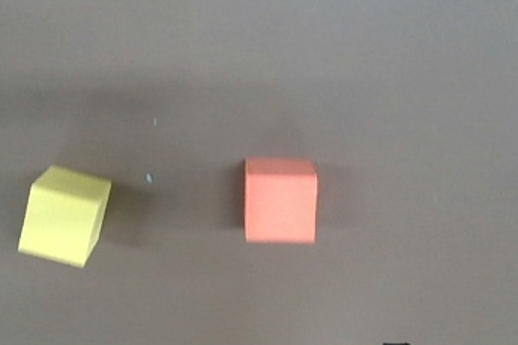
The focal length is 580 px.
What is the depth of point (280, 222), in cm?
51.3
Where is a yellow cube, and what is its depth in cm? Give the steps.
Location: (68, 198)
Edges: (53, 260), (75, 171)
Size in pixels = √((75 - 53)² + (260 - 171)²) = 92 px
Physical size ≈ 8.4 cm
Depth = focal length · physical size / size in pixels = 580 · 8.4 / 92 = 53.0 cm
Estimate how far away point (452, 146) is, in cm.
55.9
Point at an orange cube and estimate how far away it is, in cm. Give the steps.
Location: (281, 183)
Edges: (245, 200), (316, 200)
Size in pixels = 316 - 245 = 71 px
Physical size ≈ 6.2 cm
Depth = focal length · physical size / size in pixels = 580 · 6.2 / 71 = 50.6 cm
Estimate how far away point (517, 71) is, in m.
0.542
